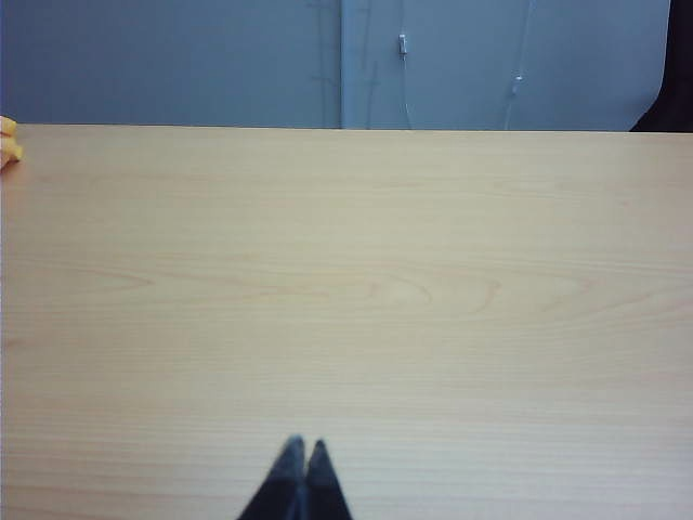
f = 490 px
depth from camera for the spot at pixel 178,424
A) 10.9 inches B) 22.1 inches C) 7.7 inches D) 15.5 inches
A
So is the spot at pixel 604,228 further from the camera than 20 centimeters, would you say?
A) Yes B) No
A
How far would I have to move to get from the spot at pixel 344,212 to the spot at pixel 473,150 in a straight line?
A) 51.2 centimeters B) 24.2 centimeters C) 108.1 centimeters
B
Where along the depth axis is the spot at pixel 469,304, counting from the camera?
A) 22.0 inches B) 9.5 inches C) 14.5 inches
C
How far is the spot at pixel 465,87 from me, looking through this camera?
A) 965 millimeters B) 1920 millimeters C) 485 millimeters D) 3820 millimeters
B
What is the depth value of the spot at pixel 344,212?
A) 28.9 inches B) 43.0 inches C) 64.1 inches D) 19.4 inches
D
